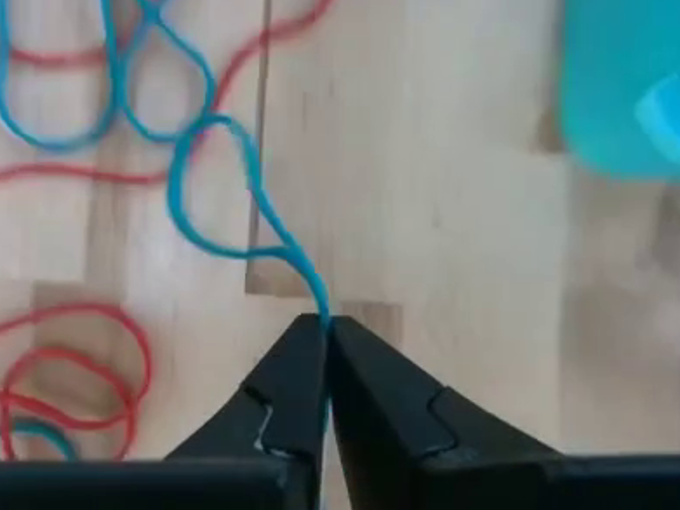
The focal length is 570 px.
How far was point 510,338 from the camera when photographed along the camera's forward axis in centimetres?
16.1

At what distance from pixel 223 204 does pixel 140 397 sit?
0.06 metres

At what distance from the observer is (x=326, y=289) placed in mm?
155

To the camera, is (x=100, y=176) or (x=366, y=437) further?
(x=100, y=176)

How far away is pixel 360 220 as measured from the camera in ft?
0.51

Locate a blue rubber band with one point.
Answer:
[226,201]

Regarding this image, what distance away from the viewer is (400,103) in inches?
6.24

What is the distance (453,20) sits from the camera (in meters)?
0.16

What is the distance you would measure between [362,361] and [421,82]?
0.327 ft

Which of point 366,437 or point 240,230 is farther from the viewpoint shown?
point 240,230

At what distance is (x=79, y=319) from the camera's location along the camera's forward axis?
0.15 m

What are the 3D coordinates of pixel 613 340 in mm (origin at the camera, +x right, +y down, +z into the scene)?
(75, 23, 164)

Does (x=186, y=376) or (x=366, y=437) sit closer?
(x=366, y=437)

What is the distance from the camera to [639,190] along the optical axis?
0.17m

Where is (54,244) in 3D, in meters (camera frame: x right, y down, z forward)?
(-0.077, -0.003, 0.146)

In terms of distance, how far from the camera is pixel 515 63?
0.534 ft

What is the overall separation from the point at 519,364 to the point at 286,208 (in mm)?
77
